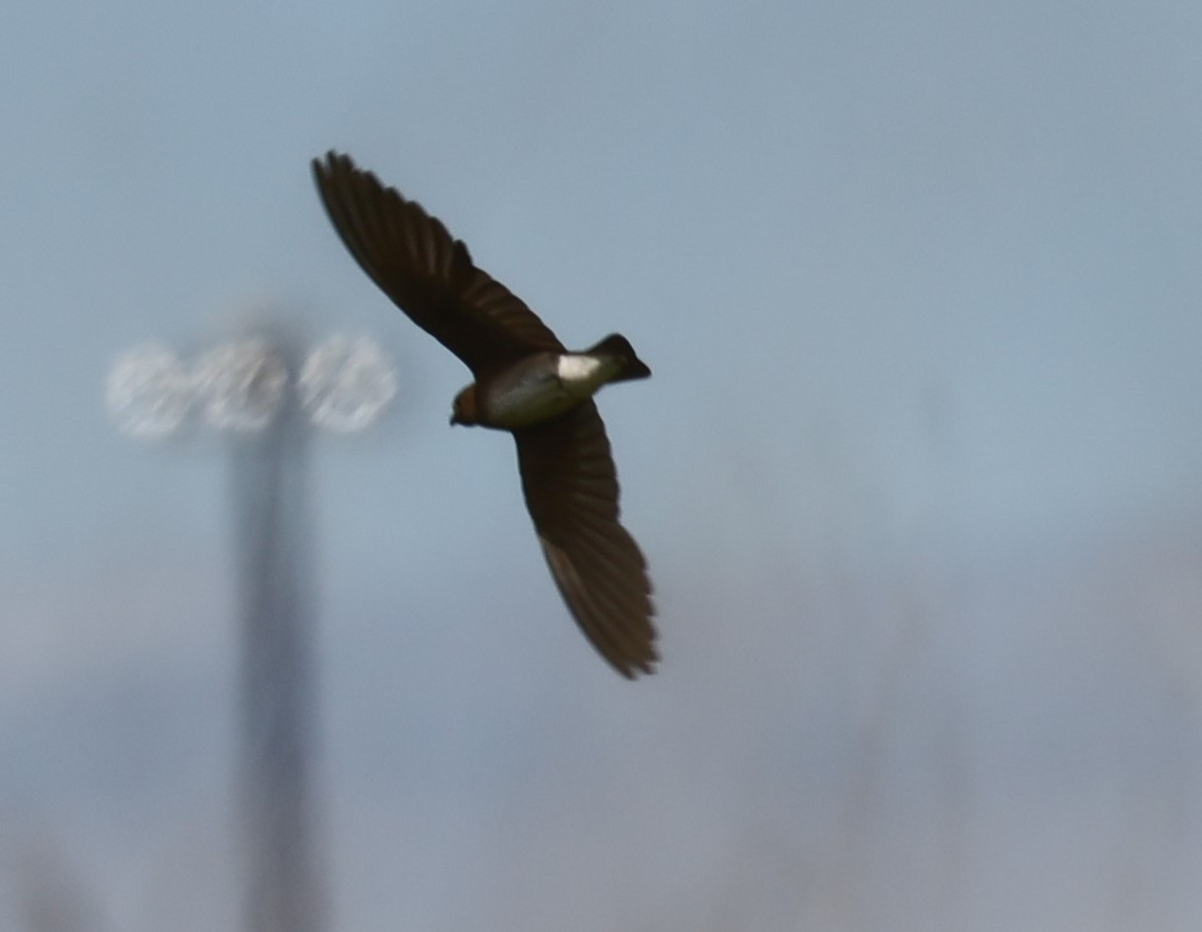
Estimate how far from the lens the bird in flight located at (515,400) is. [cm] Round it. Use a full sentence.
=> The bird in flight located at (515,400) sits 106 cm from the camera.
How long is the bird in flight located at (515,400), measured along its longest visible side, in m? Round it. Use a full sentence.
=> The physical length of the bird in flight located at (515,400) comes to roughly 0.29 m.
